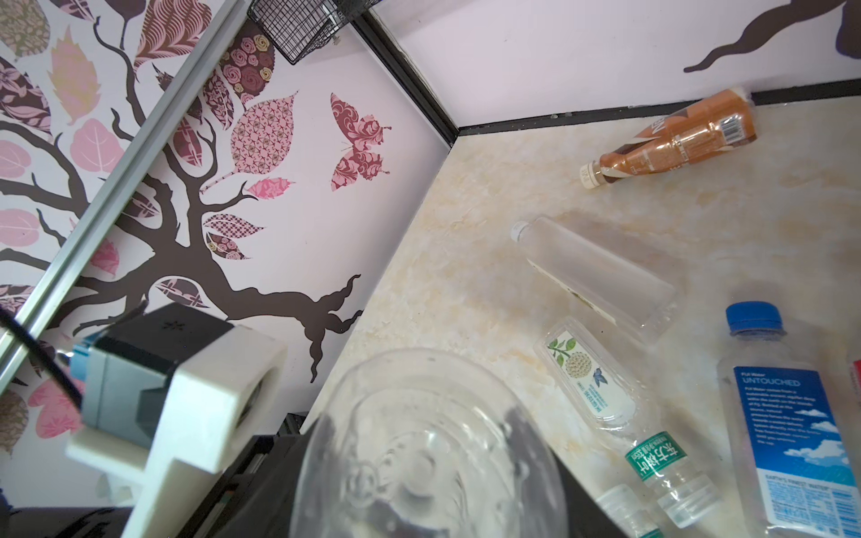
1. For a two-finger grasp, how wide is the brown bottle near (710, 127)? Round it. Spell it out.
Six centimetres.
